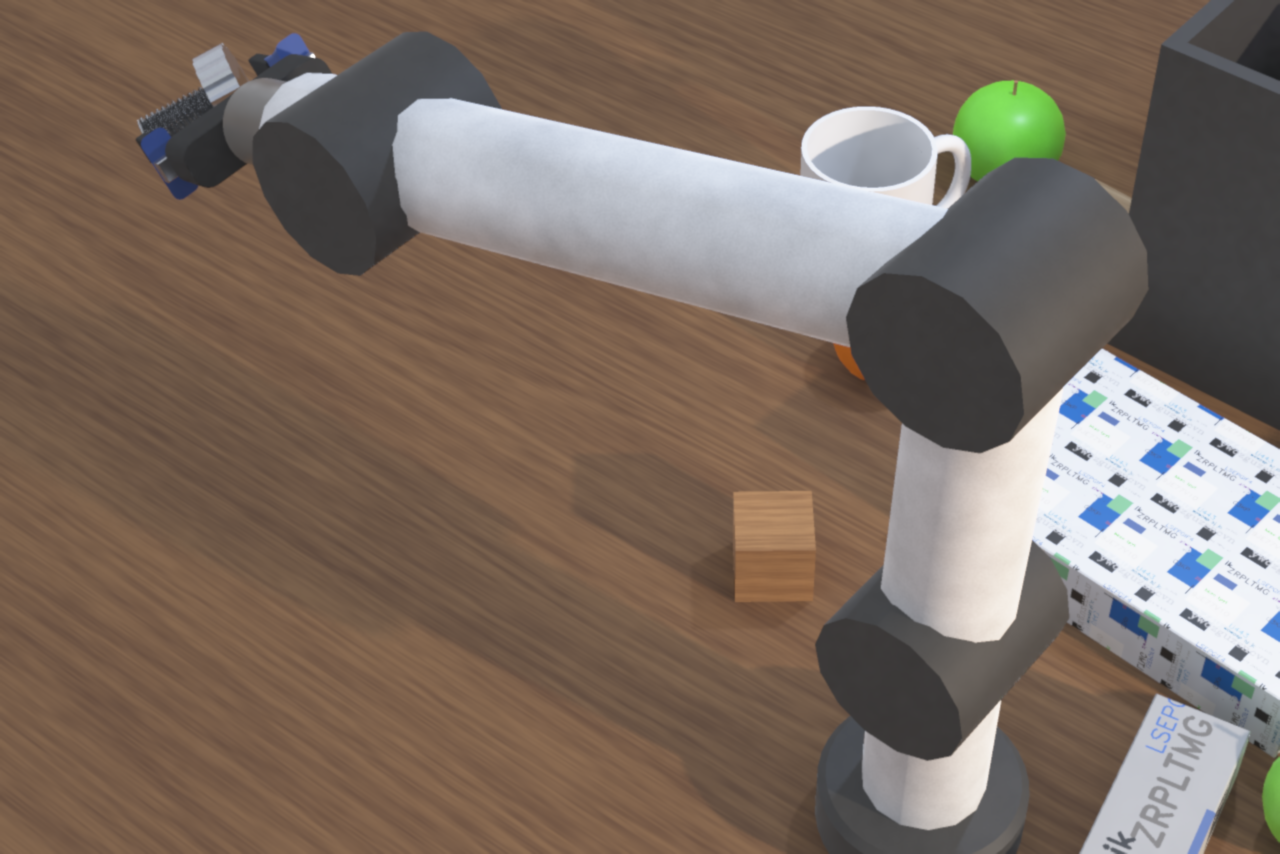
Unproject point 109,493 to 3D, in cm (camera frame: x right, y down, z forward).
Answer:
(-30.7, 3.8, 119.0)

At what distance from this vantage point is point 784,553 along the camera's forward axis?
3.589ft

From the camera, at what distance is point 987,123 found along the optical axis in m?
1.318

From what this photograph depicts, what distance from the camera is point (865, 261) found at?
767mm

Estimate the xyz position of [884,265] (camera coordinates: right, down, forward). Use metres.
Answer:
(0.090, -0.060, 0.758)

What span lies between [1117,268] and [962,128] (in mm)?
595

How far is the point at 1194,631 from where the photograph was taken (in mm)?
1046

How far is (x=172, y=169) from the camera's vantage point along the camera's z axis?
40.99 inches

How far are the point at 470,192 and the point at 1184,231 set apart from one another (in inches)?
19.09

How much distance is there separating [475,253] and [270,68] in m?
0.295

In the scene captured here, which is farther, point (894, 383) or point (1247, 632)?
point (1247, 632)

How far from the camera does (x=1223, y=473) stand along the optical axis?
1121 millimetres

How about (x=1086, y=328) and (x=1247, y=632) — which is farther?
(x=1247, y=632)

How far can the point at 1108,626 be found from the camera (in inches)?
42.64

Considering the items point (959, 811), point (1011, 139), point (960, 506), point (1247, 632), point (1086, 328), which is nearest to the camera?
point (1086, 328)

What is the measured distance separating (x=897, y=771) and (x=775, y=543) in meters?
0.178

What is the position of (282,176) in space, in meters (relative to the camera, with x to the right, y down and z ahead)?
(-0.158, -0.111, 0.909)

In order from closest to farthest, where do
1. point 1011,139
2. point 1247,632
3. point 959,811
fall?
point 959,811
point 1247,632
point 1011,139

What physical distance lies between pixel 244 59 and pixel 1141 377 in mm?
691

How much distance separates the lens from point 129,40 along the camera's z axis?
1.502m

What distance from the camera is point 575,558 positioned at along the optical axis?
3.765ft

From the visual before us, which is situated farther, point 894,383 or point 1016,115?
point 1016,115

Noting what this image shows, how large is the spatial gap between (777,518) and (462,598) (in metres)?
0.179
